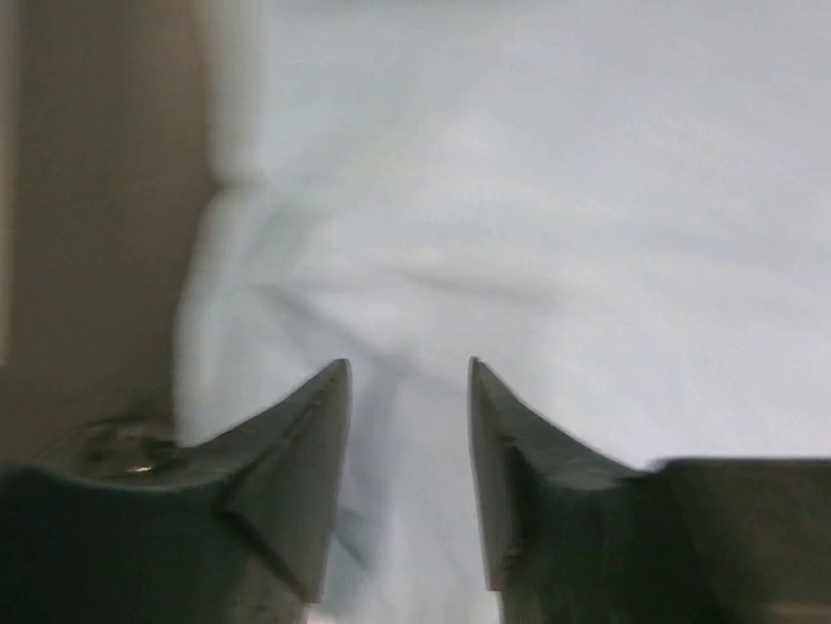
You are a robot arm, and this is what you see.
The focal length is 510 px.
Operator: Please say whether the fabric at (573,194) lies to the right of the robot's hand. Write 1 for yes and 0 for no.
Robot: 1
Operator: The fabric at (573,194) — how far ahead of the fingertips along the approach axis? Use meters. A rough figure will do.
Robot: 0.09
